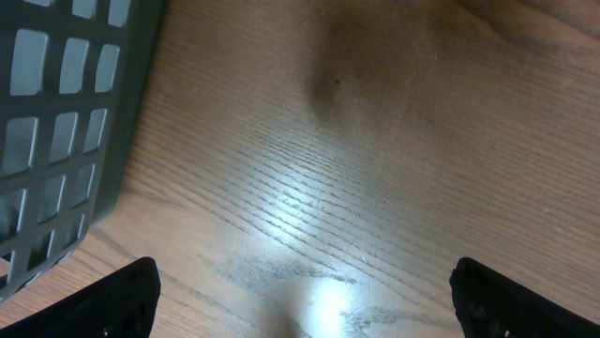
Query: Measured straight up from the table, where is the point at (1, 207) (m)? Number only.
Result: 0.104
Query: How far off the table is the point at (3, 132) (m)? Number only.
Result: 0.108
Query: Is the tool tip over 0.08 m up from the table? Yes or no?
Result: Yes
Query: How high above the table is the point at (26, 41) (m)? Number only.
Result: 0.102
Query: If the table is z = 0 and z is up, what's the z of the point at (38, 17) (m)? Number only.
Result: 0.098
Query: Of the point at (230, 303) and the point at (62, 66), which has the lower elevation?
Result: point at (230, 303)
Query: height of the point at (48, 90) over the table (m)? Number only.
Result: 0.089
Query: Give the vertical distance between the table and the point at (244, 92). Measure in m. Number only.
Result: 0.000
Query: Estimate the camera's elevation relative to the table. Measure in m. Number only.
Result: 0.204
